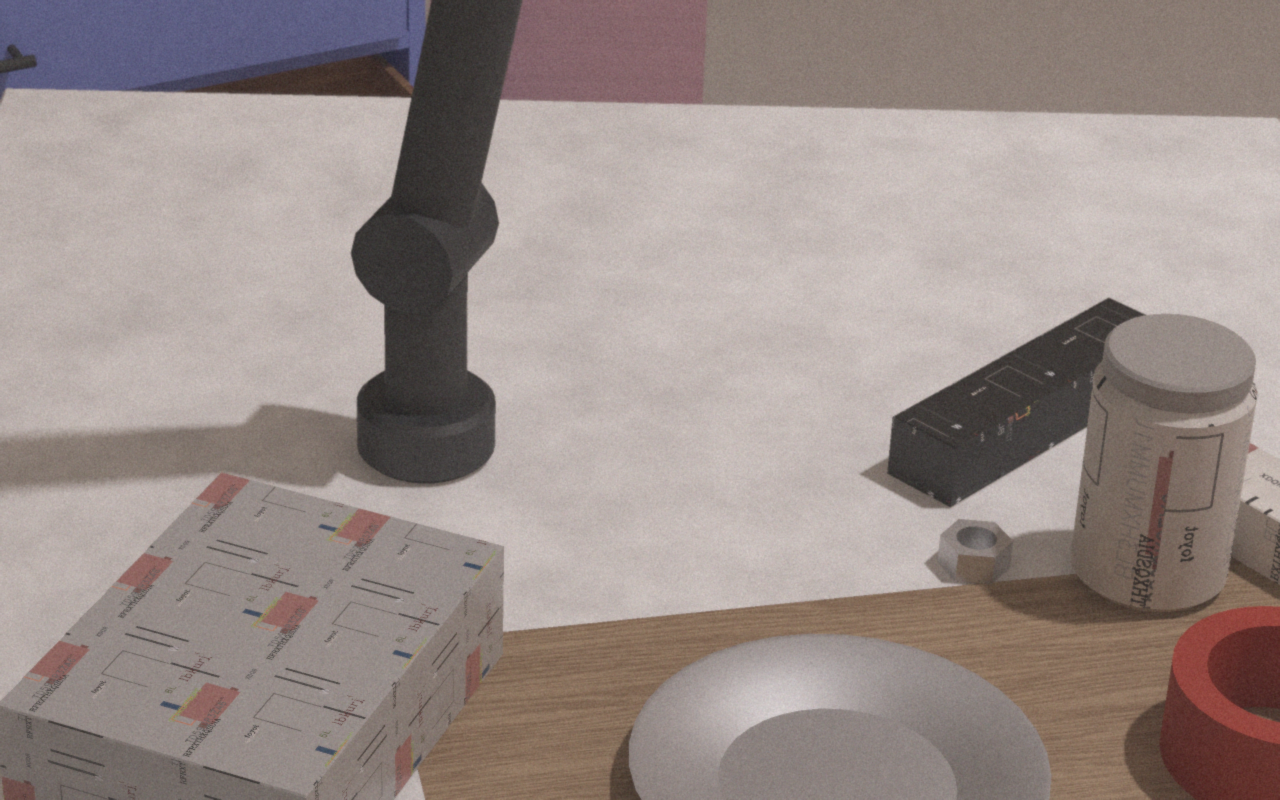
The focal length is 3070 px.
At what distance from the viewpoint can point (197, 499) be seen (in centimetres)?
147.7

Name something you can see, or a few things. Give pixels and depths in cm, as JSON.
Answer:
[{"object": "box", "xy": [1003, 409], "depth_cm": 162.5}]

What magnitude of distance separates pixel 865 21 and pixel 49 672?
290.2 centimetres

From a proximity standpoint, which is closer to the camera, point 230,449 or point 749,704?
point 749,704

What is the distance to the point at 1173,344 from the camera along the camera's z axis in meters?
1.50

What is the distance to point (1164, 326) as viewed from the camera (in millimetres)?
1514

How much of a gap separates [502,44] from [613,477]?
25.7cm

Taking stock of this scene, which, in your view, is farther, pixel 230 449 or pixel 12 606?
pixel 230 449

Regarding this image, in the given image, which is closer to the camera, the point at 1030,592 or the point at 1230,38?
the point at 1030,592

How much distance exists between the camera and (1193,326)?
4.970ft

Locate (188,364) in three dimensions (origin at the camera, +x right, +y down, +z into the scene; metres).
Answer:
(-0.251, -0.020, 1.706)

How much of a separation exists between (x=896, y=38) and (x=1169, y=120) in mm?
2106

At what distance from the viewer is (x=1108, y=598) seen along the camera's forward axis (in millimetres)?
1537

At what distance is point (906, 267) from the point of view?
182.8 centimetres

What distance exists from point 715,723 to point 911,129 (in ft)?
2.14

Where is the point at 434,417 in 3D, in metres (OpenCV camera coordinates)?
(-0.107, 0.009, 1.603)

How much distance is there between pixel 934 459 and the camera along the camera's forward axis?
1.60m

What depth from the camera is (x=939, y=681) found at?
4.785 ft
